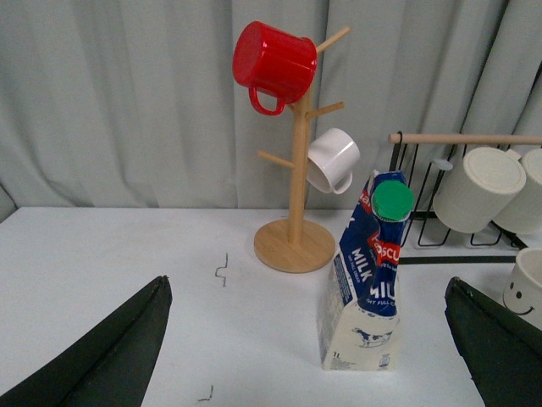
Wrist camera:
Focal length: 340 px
- Relative to the gripper, how far over to the left or right is the milk at (368, 280)?
A) left 7.2 centimeters
B) right 7.2 centimeters
- B
- In the gripper's own coordinates, how far up or down is the milk at (368, 280) from its approach axis?
A) up 12.0 centimeters
B) down 12.0 centimeters
- B
- how far do I still have to push forward to be even with the milk at (368, 280)
A) 21.9 centimeters
B) 13.3 centimeters
C) 35.8 centimeters
D) 8.1 centimeters
- B
